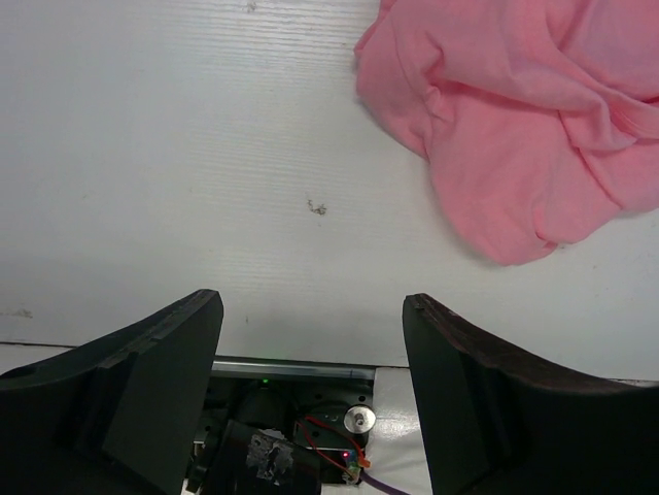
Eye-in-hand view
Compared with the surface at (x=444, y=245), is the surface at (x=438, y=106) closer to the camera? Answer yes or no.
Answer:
Yes.
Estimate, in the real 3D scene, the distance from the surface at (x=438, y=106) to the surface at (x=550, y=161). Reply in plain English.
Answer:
It comes to 88 millimetres.
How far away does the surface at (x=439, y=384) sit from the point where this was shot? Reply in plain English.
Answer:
About 105 millimetres.
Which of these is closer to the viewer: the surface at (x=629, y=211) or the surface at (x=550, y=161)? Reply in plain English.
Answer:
The surface at (x=550, y=161) is closer to the camera.
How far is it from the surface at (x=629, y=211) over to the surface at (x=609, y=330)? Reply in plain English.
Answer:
approx 109 millimetres
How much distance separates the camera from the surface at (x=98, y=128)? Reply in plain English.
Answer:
About 317 millimetres.
